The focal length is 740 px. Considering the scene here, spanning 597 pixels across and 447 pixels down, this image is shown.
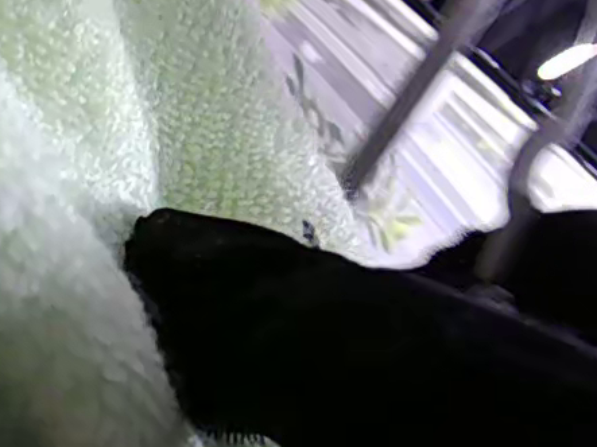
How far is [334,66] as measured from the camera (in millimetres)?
912

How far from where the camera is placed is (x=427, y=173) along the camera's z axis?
945 mm

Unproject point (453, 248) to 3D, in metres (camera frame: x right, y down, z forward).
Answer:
(0.050, 0.010, 0.274)

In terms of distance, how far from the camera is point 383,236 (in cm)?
89.4

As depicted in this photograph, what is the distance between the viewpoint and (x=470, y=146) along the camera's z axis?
98.8cm

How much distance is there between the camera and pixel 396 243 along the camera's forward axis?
2.957 feet

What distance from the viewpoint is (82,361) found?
7.5cm

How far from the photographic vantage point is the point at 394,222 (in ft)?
2.974

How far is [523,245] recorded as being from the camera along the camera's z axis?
0.855ft

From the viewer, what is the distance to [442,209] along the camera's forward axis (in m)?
0.946
